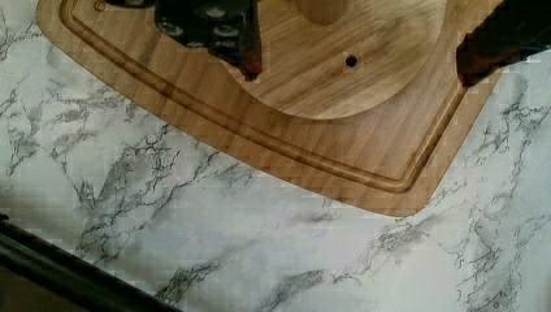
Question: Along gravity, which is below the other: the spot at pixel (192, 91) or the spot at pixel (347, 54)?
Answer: The spot at pixel (192, 91).

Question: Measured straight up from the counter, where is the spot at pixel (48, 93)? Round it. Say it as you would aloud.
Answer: Zero inches.

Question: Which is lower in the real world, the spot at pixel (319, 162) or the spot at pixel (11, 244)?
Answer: The spot at pixel (319, 162).

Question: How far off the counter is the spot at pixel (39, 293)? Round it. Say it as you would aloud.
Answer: Three inches.

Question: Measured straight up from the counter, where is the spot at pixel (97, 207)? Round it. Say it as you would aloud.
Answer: Zero inches.

